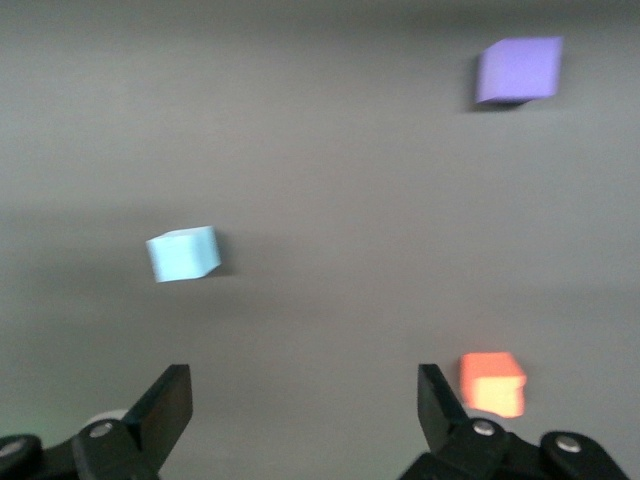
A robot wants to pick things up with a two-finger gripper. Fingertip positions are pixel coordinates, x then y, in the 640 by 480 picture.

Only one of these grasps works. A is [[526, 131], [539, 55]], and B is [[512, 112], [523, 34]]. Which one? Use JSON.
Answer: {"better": "B", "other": "finger_hits_object"}

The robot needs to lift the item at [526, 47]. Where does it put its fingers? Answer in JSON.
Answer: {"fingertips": [[503, 37], [525, 110]]}

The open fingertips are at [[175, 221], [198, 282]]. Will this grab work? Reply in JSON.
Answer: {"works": true}

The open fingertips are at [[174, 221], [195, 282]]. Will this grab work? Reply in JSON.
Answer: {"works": true}

